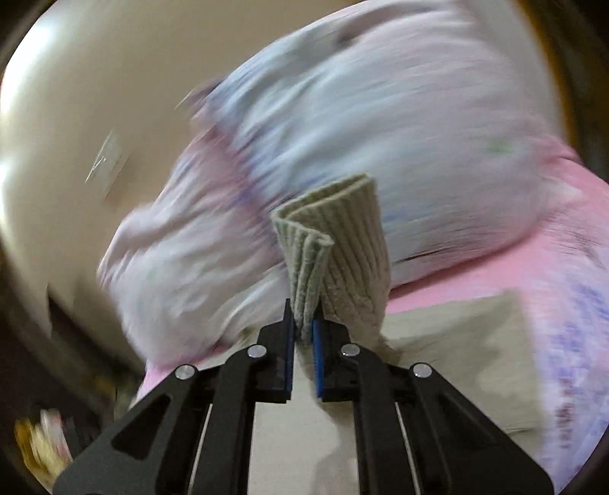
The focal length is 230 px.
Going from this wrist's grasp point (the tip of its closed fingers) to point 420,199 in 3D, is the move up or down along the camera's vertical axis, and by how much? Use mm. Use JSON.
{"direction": "up", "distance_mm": 82}

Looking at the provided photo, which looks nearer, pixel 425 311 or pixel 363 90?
pixel 363 90

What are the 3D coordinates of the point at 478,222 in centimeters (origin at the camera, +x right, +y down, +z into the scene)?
(17.1, -2.6, 18.3)

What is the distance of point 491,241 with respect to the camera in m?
0.189

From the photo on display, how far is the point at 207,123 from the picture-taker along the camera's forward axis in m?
0.283

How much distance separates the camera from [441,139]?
0.164 meters

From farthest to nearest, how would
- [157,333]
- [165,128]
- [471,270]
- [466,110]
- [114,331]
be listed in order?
[114,331]
[157,333]
[165,128]
[471,270]
[466,110]

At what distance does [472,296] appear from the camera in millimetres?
200

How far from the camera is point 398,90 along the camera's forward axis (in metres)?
0.162

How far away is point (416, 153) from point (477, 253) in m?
0.129

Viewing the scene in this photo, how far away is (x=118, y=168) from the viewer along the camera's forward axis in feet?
1.220

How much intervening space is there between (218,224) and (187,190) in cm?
6.7

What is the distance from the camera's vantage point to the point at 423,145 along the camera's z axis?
172mm

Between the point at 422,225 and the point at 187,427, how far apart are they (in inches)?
8.92

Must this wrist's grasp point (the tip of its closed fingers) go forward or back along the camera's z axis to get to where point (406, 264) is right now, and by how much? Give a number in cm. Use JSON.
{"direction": "forward", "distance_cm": 10.1}

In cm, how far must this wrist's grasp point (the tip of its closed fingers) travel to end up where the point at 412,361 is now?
13.9

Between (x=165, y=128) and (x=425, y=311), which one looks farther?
(x=165, y=128)

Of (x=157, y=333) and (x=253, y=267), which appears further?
(x=157, y=333)

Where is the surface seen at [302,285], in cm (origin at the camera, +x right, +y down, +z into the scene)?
(0.0, 1.4, 9.1)

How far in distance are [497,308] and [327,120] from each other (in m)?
0.248

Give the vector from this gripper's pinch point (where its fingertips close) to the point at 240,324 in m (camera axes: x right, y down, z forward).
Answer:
(-0.096, 0.076, 0.201)

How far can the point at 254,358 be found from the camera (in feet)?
0.233

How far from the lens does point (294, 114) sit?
8.31 inches

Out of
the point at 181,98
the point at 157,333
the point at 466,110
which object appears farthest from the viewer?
the point at 157,333

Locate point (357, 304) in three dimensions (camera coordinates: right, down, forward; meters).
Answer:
(0.028, 0.030, 0.121)

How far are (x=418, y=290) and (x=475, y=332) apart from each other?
0.314ft

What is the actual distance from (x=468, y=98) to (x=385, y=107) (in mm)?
84
